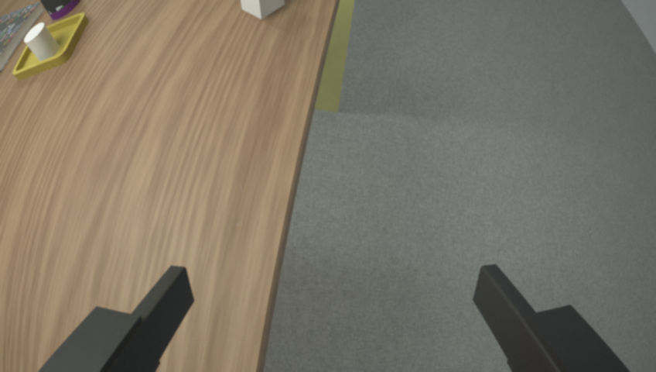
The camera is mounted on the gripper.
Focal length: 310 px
In the gripper's forward direction, the gap from the tips to the cylinder measures 7.8 inches.
Measured from the fingertips, the surface at (x=141, y=219) is 7.3 inches away.
Pointing the fingers straight at the cylinder calls for a shift of 14.3 inches to the left and 6.4 inches up.
The distance from the fingertips to the surface at (x=179, y=89) is 9.7 inches.
Ignoring sideways offset, the surface at (x=66, y=282) is ahead of the fingertips along the tool axis by 2.7 inches.
The end-effector-frame vertical offset from the gripper line to the surface at (x=66, y=282) comes out to 2.7 inches down.
